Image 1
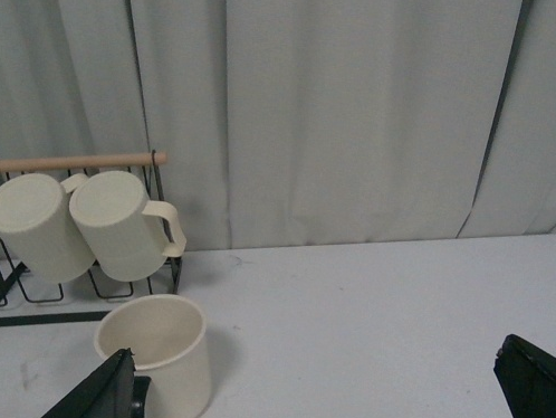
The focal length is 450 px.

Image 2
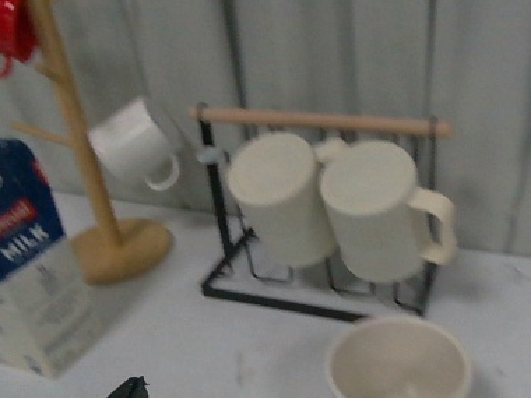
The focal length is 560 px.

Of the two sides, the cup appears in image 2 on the right.
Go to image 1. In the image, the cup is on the left.
